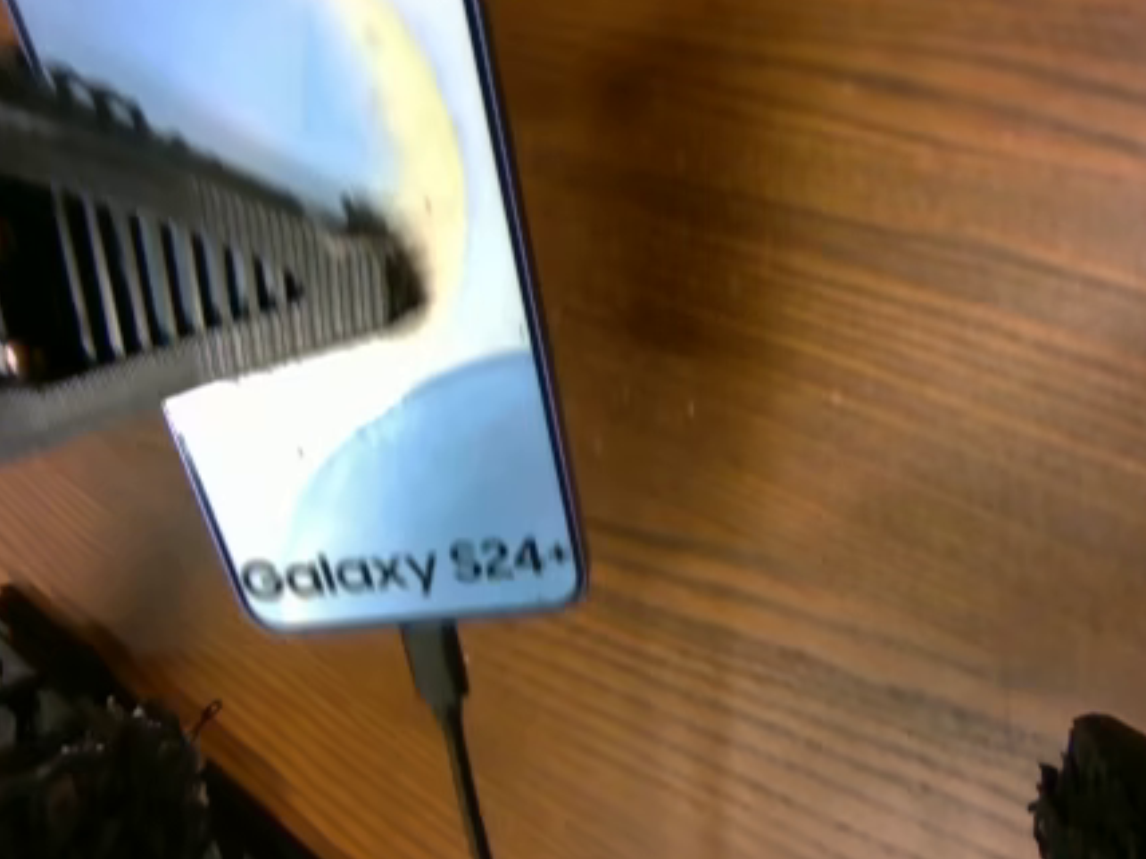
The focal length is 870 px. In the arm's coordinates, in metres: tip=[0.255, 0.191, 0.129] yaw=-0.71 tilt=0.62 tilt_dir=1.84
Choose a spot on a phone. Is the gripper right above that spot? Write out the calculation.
Phone: at (373, 456)
Where the gripper would land: (933, 532)
Error right in the image ≈ -0.075 m
Error up in the image ≈ 0.025 m
Image right, in the arm's axes = (cos(yaw), sin(yaw)) = (cos(-0.71), sin(-0.71)) = (0.758, -0.652)
Image up, in the arm's axes = (-sin(yaw), cos(yaw)) = (0.652, 0.758)
Move = error right · image right + error up · image up = -0.075 · (0.758, -0.652) + 0.025 · (0.652, 0.758) = (-0.041, 0.068) m
Goal = tip + move = (0.255, 0.191) + (-0.041, 0.068) = (0.214, 0.259) m
Distance to move = √((-0.041)² + 0.068²) = 0.079 m
Lined up (within 0.02 m)? 0.079 ≥ 0.02, so no
